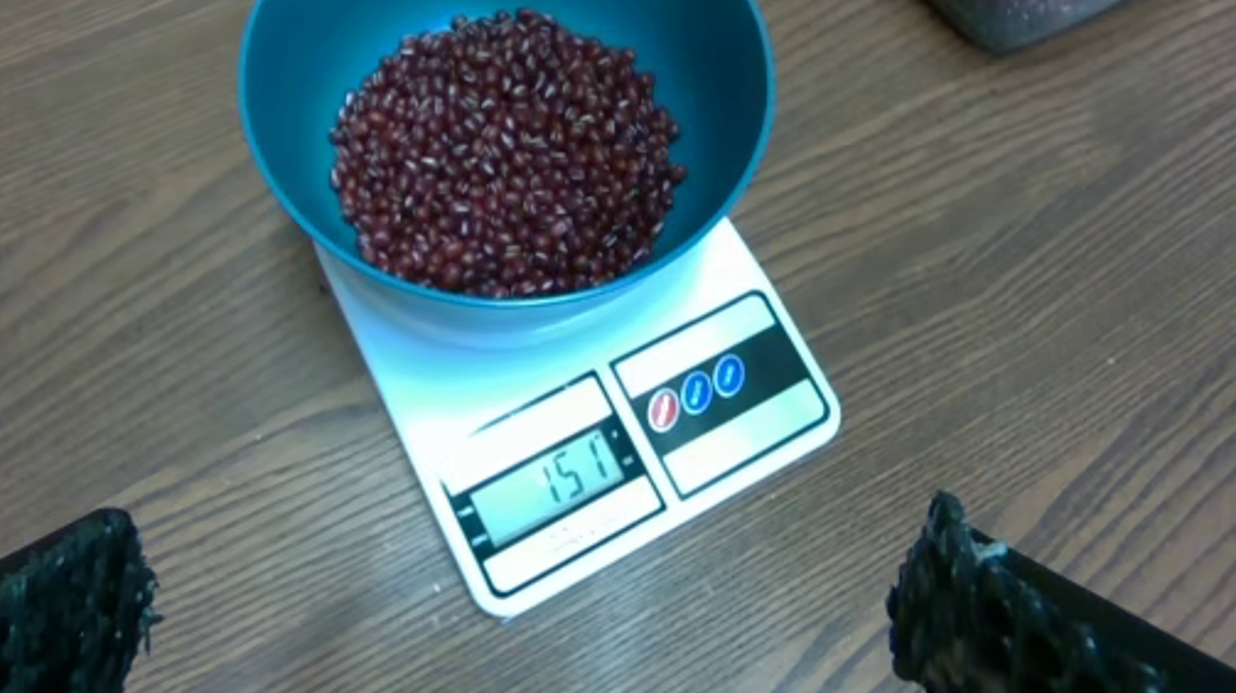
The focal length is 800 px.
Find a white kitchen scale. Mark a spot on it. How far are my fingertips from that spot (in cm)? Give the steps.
Where the fingertips would meet: at (531, 557), depth ≈ 9.5 cm
White kitchen scale: at (588, 428), depth ≈ 28.9 cm
Forward = object depth − fingertip depth = 28.9 − 9.5 = 19.4 cm
Right of the fingertips ≈ 1.9 cm
Down from the fingertips ≈ 2.2 cm
Straight-line distance = √(forward² + right² + down²) = √(19.4² + 1.9² + 2.2²) = 19.6 cm
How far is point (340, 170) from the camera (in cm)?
29.0
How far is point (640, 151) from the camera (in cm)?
29.5
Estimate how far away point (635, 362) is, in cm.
29.8
